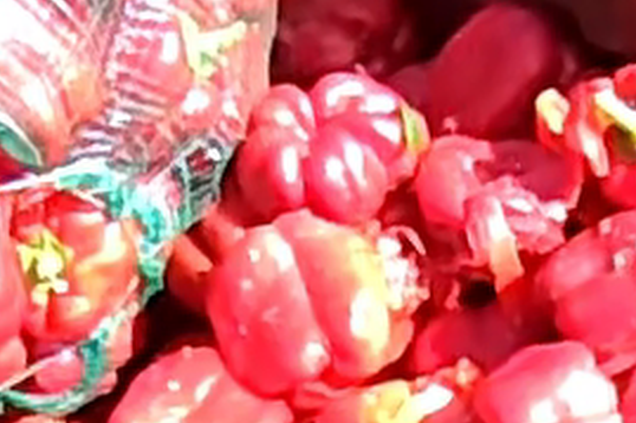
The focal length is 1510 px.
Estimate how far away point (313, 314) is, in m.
0.745
